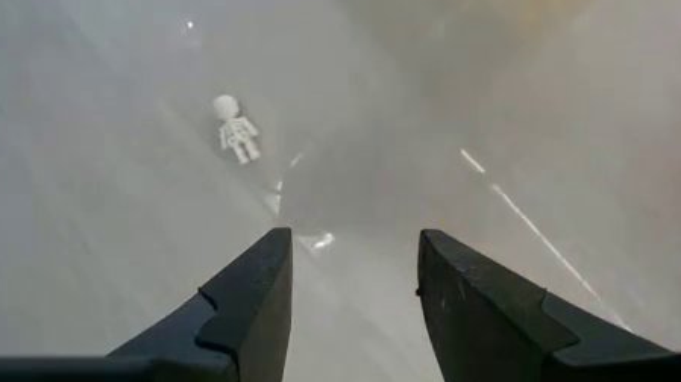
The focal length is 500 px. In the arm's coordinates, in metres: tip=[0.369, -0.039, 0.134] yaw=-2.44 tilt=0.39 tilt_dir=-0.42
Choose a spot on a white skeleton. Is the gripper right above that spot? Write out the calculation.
White skeleton: pixel (235, 128)
Going straight down, the gripper lands at: (391, 207)
Gap right in the image ≈ -0.074 m
Gap up in the image ≈ 0.039 m
Image right, in the arm's axes = (cos(yaw), sin(yaw)) = (cos(-2.44), sin(-2.44)) = (-0.764, -0.645)
Image up, in the arm's axes = (-sin(yaw), cos(yaw)) = (0.645, -0.764)
Move = gap right × image right + gap up × image up = -0.074 × (-0.764, -0.645) + 0.039 × (0.645, -0.764) = (0.082, 0.018) m
New position = tip + move = (0.369, -0.039) + (0.082, 0.018) = (0.451, -0.021) m
Distance to move = √(0.082² + 0.018²) = 0.084 m
Lined up (within 0.02 m)? 0.084 ≥ 0.02, so no
